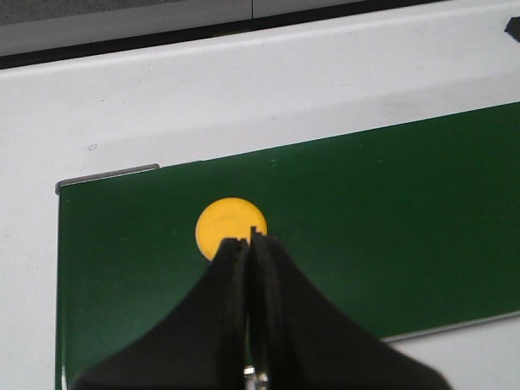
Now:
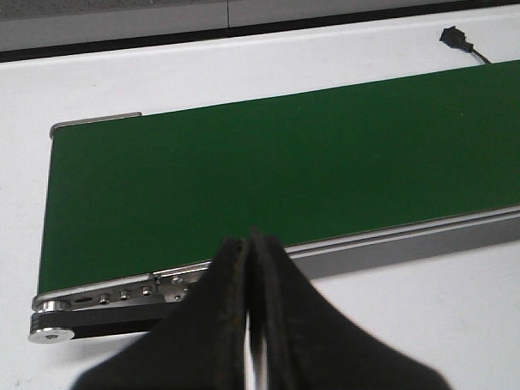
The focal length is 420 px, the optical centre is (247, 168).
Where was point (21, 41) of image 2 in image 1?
[14, 46]
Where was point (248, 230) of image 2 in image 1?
hidden
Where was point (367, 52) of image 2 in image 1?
[416, 50]
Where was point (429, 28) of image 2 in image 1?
[490, 15]
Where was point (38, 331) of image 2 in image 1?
out of view
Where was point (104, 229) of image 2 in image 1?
[124, 324]
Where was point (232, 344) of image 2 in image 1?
on the gripper
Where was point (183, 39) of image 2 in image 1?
[199, 35]
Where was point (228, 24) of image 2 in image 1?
[252, 16]
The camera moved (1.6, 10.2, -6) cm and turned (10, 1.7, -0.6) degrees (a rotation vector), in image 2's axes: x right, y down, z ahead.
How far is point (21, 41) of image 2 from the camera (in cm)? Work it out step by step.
Match in image 1: (14, 46)
Lens distortion: small
With the camera's turn undone = (14, 46) rotated by (-10, -1.7, 0.6) degrees = (7, 119)
Parallax in y = 119 - 41 = 78 px
Pixels from centre = 119 - 168 = -49 px
Depth = (focal length · move down - pixels from centre · move ahead) / parallax = (420 · 10.2 - (-49) · (-6)) / 78 = (4284 - 294) / 78 = 3990 / 78 = 51.2 cm
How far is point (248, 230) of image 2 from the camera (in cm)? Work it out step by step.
Match in image 1: hidden, so can't triangulate
Depth by eye ≈ 30.6 cm
